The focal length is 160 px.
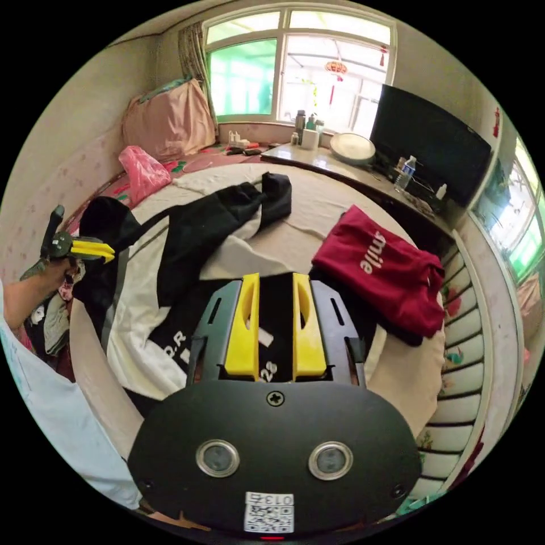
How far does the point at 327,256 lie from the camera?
1.008 ft

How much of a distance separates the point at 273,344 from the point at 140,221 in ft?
2.113

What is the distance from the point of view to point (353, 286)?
28.7cm

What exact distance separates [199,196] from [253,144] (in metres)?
1.076

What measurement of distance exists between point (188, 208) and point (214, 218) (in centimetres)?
10.3

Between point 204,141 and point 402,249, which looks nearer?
point 402,249

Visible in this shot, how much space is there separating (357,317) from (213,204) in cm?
45.9

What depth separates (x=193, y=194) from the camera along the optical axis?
0.552m

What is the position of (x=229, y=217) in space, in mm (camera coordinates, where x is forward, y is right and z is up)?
(381, -113, 152)

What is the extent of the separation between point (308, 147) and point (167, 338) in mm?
1371

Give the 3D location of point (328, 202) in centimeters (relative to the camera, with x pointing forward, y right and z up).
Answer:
(56.3, 21.7, 29.4)

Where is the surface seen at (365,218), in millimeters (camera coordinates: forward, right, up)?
(367, 247, 158)

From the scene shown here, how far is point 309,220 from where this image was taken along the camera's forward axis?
489 millimetres

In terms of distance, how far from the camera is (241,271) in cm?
34.0

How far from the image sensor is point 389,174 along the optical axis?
0.784 meters

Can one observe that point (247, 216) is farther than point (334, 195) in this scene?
No

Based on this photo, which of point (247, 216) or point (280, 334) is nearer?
point (280, 334)

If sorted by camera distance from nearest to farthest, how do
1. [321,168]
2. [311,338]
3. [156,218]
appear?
1. [311,338]
2. [156,218]
3. [321,168]

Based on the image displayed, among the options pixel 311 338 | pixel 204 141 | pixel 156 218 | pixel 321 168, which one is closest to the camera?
pixel 311 338

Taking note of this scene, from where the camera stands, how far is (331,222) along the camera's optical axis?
0.493 metres

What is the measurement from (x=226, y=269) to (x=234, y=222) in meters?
0.122

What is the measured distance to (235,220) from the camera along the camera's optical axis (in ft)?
1.241

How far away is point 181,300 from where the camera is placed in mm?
303
